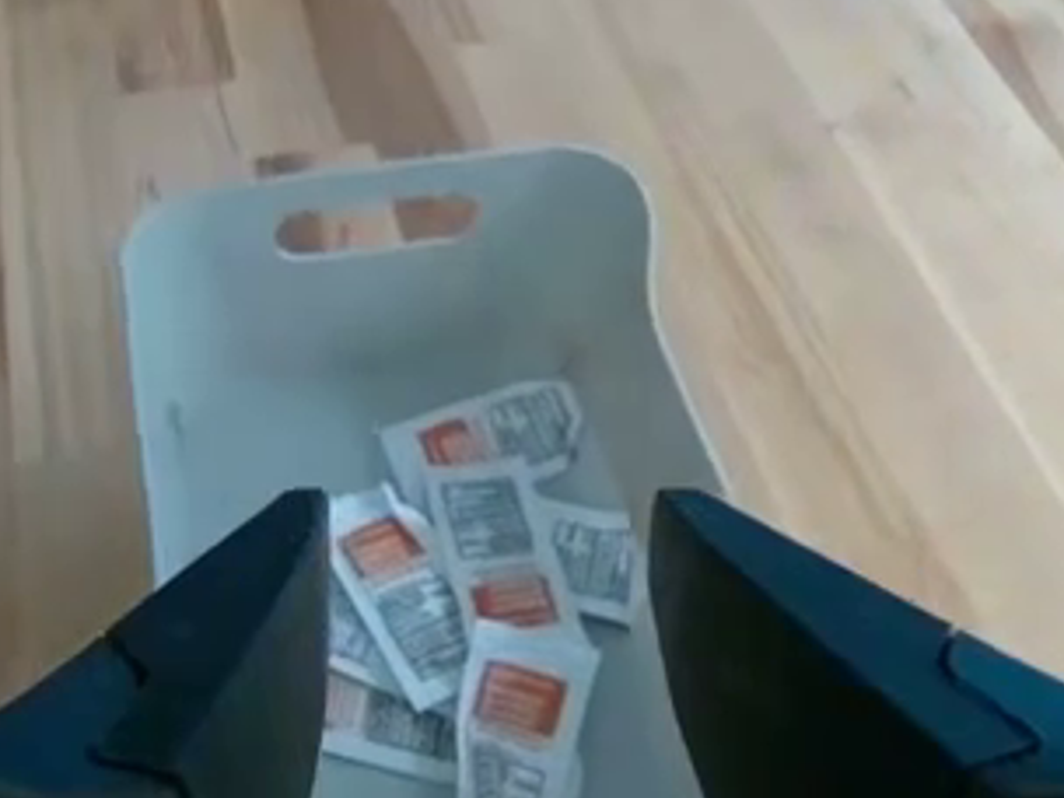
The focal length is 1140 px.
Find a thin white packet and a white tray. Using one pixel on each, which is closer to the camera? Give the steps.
Thin white packet: at (530, 673), depth ≈ 29.5 cm
White tray: at (295, 351), depth ≈ 34.3 cm
Depths: 29.5 < 34.3
Closer to the camera: thin white packet
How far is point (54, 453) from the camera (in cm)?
33.2
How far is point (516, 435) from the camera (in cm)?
34.1
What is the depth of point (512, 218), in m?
0.321
